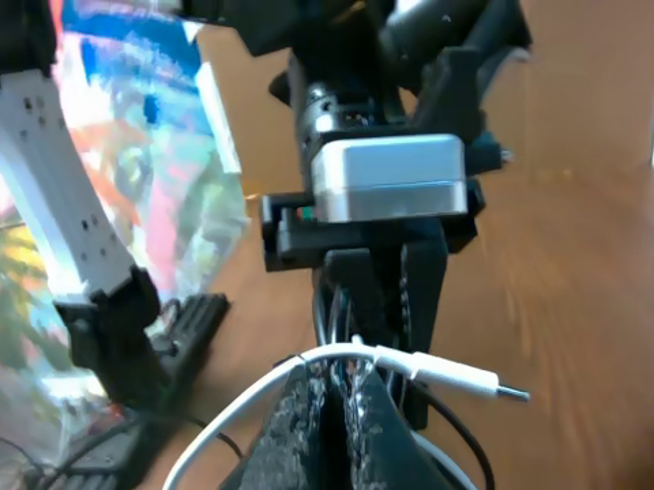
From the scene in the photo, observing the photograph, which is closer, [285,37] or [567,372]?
[285,37]

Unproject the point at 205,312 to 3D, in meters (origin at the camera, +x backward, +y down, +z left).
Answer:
(-0.628, 0.096, 0.173)

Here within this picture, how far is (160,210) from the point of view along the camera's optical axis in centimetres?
104.8

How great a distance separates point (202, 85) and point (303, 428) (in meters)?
0.934

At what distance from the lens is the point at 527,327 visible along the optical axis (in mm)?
501

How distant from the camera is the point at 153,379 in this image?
47.6 centimetres

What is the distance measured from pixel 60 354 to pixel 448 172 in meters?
1.494

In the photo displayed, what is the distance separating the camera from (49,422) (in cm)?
147.8

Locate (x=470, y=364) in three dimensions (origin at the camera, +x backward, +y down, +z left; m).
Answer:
(-0.466, 0.125, -0.151)

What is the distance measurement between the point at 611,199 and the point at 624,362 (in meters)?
0.406

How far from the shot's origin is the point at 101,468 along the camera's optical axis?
15.82 inches

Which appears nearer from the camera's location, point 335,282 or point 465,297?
point 335,282

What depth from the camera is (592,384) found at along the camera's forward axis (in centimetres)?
41.3

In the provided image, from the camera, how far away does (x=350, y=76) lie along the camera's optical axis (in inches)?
8.80

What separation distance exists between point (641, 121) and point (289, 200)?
2.873 feet

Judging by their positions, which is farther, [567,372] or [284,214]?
[567,372]

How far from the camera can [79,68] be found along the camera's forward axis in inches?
36.01
